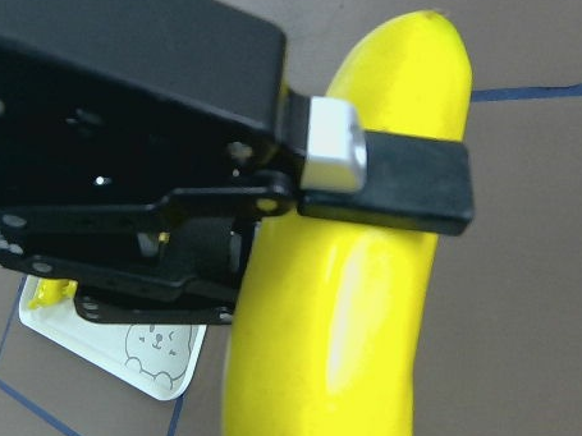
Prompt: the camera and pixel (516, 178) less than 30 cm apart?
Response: No.

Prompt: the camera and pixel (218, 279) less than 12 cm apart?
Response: No.

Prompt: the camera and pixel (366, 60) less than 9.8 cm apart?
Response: No.

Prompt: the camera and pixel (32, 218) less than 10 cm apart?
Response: No.

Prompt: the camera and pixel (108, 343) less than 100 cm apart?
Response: Yes.

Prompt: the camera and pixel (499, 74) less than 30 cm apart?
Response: No.

